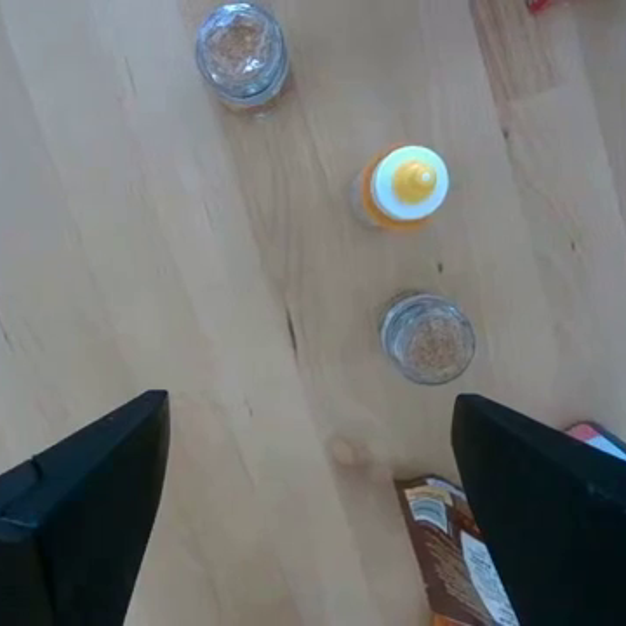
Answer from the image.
measured fingertip distance to the brown packet seen at 459,555 - 0.20 metres
the yellow-capped bottle seen at 407,185 L/R of the jaws - right
Image up/down needed from the gripper's centerline for the yellow-capped bottle seen at 407,185 - up
